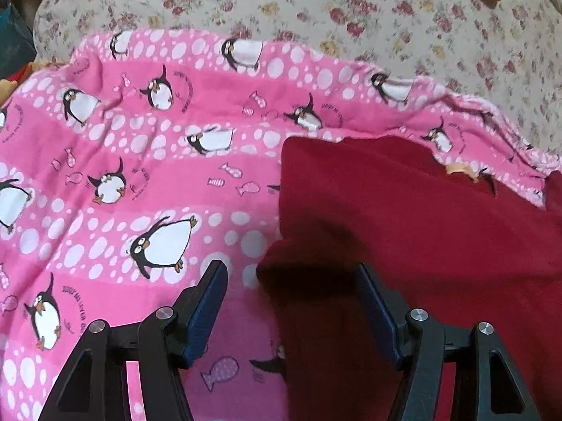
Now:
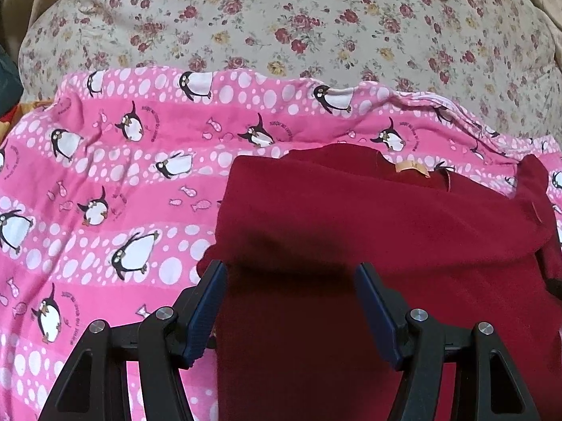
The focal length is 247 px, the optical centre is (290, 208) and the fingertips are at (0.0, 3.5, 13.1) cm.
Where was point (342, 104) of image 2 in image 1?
[399, 96]
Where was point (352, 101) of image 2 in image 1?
[410, 94]
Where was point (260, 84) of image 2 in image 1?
[315, 61]
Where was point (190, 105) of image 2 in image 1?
[233, 76]
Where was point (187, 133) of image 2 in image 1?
[224, 106]
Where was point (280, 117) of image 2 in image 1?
[333, 100]
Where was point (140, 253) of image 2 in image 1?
[172, 244]
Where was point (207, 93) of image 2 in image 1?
[254, 63]
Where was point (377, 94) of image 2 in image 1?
[433, 90]
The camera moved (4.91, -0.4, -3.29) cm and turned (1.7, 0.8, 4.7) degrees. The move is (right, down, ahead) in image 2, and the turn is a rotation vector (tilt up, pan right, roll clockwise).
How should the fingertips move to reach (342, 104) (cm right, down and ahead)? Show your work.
Match in image 1: (399, 96)
Lens distortion: too large to triangulate
Estimated depth: about 28.9 cm
Right of the camera: about 6.6 cm
Down from the camera: about -13.1 cm
From the fingertips = (right, down, depth) - fingertips = (6.6, -13.1, 28.9) - (0.0, 3.5, 13.1) = (6.6, -16.6, 15.8) cm
Between the fingers? no
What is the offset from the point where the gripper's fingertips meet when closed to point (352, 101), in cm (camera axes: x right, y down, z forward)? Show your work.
Match in image 1: (410, 94)
Lens distortion: too large to triangulate
Estimated depth: about 28.5 cm
Right of the camera: about 7.9 cm
Down from the camera: about -13.5 cm
From the fingertips = (right, down, depth) - fingertips = (7.9, -13.5, 28.5) - (0.0, 3.5, 13.1) = (7.9, -17.0, 15.4) cm
Between the fingers? no
